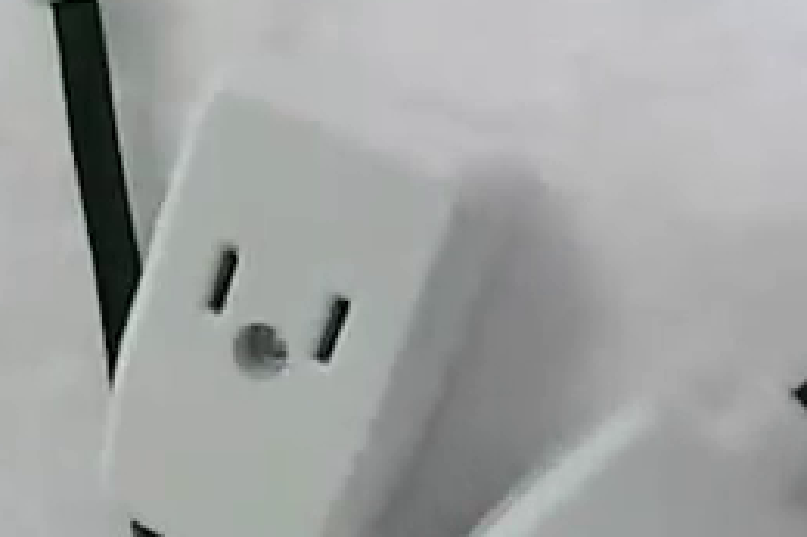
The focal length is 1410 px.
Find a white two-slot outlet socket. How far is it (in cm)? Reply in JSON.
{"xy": [308, 277], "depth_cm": 13.0}
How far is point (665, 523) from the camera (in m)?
0.125
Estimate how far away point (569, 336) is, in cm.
14.1
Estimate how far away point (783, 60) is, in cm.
12.9
